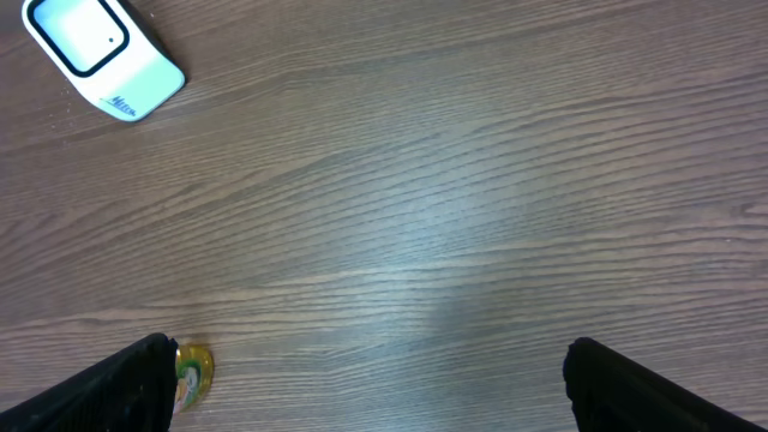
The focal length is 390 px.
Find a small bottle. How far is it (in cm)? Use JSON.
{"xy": [193, 355], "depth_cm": 37.7}
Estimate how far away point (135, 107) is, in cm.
42.4
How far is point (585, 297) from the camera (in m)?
0.345
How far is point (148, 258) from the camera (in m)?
0.422
